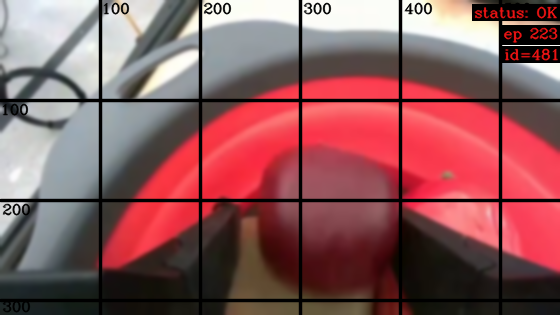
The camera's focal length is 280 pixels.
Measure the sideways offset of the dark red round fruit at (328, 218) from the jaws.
Right by 5 millimetres.
